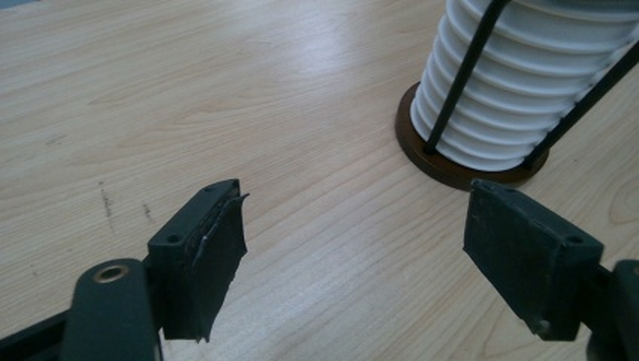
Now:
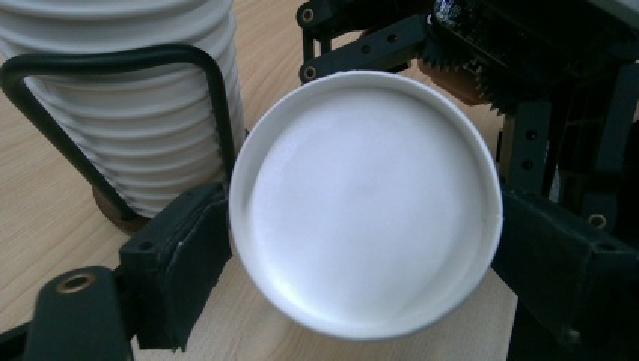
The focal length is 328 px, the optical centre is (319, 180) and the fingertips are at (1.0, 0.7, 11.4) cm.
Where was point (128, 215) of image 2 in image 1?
[430, 149]
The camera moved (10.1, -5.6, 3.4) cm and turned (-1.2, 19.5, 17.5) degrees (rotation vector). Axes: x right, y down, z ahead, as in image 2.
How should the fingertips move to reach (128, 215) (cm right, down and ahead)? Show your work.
In image 1: (430, 149)
Lens distortion: small
Without the rotation = (430, 149) rotated by (1.2, -19.5, -17.5) degrees = (302, 130)
Parallax in x = 302 - 128 = 174 px
Pixels from centre = 302 - 319 = -17 px
Depth = (focal length · move right - pixels from centre · move ahead) / parallax = (328 · 10.1 - (-17) · 3.4) / 174 = (3312.8 - (-57.8)) / 174 = 3370.6 / 174 = 19.4 cm
Right of the camera = (x - centre x) · depth / focal length = (128 - 319) · 19.4 / 328 = -11.3 cm
Down from the camera = (y - centre y) · depth / focal length = (215 - 180) · 19.4 / 328 = 2.1 cm
From the fingertips = (right, down, depth) - fingertips = (-11.3, 2.1, 19.4) - (1.0, 0.7, 11.4) = (-12.3, 1.4, 8.0) cm
Between the fingers? no
